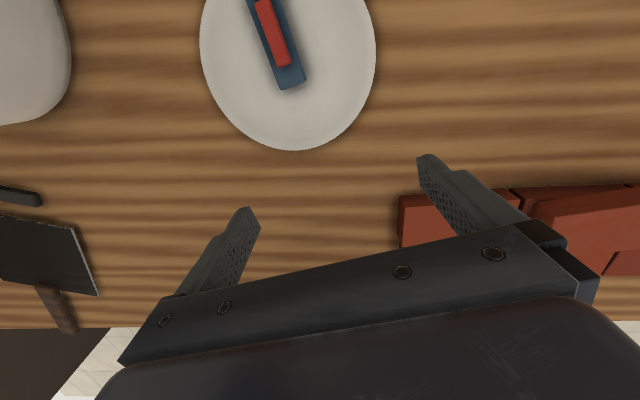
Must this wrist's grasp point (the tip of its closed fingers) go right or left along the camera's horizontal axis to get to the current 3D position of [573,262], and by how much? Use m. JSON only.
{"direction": "right", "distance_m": 0.057}

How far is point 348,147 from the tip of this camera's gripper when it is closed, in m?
0.313

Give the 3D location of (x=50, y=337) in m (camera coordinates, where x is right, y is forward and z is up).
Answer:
(-1.667, 1.459, -0.851)

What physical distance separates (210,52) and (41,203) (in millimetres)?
541

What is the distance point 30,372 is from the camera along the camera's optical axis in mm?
1358

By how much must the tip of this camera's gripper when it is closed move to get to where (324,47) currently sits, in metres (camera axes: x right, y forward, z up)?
(-0.001, 0.203, 0.229)

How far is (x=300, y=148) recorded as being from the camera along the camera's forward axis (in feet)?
1.451

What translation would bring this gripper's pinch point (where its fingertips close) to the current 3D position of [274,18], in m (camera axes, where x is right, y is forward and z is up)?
(-0.069, 0.163, 0.243)

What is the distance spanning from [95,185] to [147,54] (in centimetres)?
31.6

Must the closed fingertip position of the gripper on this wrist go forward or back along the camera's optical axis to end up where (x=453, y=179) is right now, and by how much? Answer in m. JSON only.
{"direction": "back", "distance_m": 0.049}

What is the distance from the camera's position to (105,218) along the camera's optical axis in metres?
0.554

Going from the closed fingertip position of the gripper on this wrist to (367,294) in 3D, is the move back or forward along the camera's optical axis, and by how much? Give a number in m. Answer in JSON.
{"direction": "back", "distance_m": 0.100}

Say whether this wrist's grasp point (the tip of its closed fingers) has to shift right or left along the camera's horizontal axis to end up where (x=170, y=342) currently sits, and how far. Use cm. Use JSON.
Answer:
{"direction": "left", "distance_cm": 4.8}

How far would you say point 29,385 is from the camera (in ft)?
4.431

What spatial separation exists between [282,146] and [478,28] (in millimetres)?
356

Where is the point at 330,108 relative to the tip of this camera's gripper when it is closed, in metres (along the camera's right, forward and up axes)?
(0.010, 0.246, 0.153)

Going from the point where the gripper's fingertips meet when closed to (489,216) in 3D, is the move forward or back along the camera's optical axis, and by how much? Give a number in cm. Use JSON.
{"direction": "back", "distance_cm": 7.5}

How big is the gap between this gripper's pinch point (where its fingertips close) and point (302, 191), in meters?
0.347

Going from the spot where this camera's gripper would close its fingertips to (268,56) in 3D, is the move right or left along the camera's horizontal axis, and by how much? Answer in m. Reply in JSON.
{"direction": "left", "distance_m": 0.084}

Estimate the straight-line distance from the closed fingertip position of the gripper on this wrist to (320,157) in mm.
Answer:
316
